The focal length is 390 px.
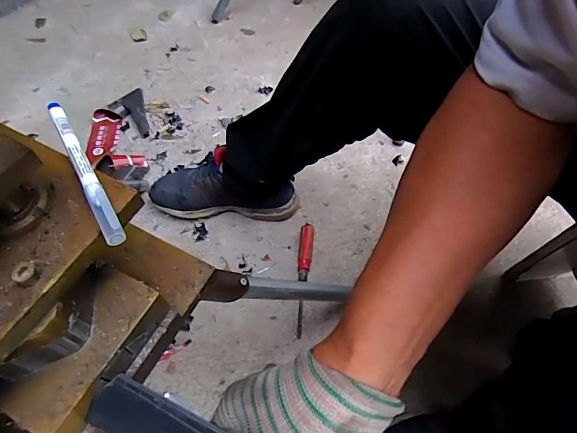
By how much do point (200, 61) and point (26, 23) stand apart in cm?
56.2

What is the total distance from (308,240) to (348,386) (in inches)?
19.49

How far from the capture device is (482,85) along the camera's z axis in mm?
261

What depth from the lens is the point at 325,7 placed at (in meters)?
1.17

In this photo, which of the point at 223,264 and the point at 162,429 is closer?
the point at 162,429

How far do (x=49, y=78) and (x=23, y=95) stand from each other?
0.07 metres

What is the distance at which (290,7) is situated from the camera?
3.756 feet

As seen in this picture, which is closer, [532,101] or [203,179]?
[532,101]

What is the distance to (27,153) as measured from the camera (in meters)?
0.22

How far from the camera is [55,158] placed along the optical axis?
0.919ft

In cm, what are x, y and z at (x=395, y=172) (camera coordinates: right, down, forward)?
(22.8, -9.3, 82.1)

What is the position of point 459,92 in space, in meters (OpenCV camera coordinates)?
(0.121, -0.088, 0.272)

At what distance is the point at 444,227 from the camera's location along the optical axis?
24.5 centimetres

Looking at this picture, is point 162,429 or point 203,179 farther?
point 203,179

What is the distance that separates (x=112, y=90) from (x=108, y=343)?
87.6 centimetres

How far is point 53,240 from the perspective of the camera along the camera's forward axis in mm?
244

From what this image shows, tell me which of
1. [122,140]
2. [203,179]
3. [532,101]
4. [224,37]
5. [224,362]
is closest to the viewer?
[532,101]

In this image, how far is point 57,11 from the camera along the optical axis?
3.758 ft

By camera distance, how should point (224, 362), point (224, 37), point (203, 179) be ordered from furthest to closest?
point (224, 37), point (203, 179), point (224, 362)

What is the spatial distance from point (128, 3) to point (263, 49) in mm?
461

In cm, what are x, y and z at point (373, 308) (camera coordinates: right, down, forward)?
(5.1, 5.5, 23.3)

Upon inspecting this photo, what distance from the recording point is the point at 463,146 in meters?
0.25

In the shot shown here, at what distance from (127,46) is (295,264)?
0.80 meters
